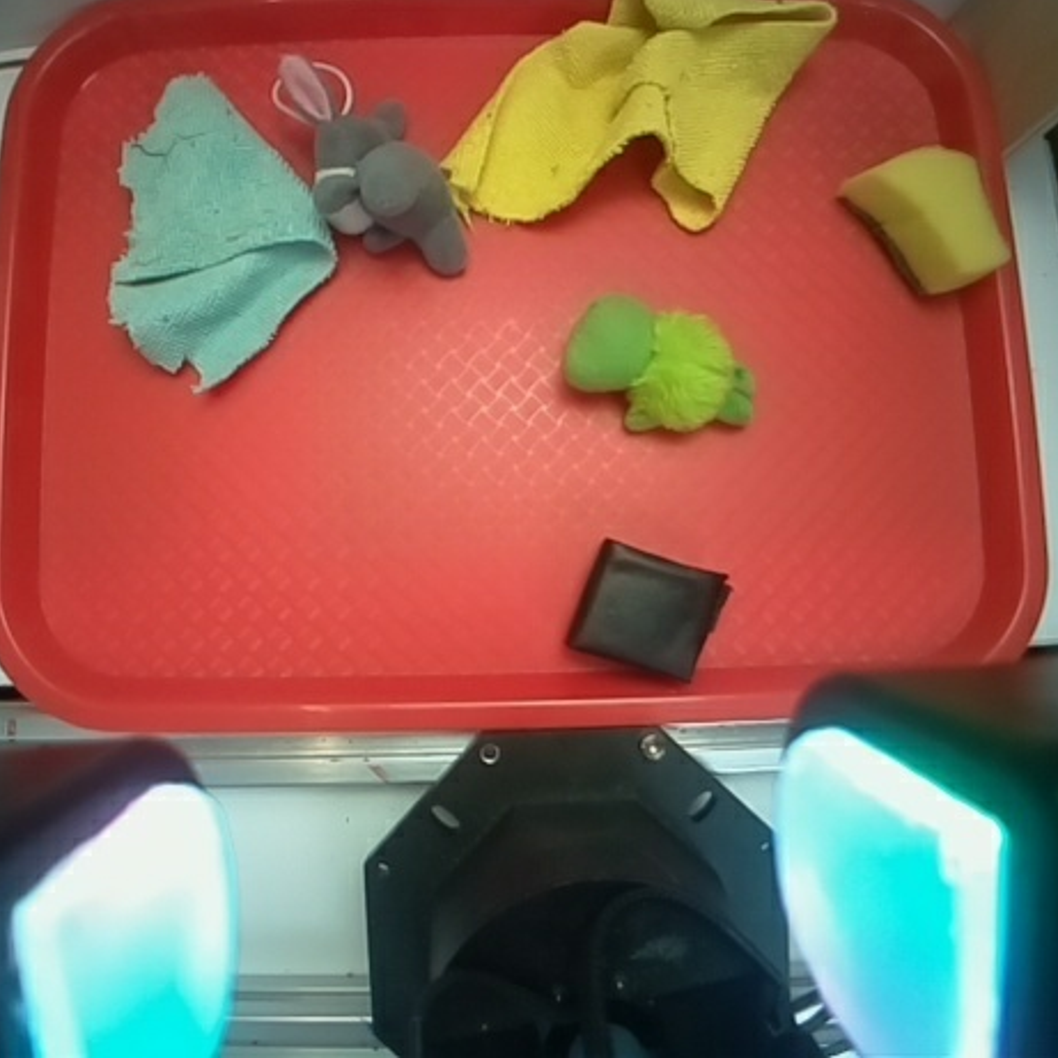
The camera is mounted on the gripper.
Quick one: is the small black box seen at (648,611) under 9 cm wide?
yes
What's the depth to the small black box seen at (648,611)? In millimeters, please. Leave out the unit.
271
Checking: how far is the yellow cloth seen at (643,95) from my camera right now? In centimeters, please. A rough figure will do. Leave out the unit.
27
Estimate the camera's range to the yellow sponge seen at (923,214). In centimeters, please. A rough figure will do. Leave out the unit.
28
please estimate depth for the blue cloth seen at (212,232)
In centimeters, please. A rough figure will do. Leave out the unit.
30
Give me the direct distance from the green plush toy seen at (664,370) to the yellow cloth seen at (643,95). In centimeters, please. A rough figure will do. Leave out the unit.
10
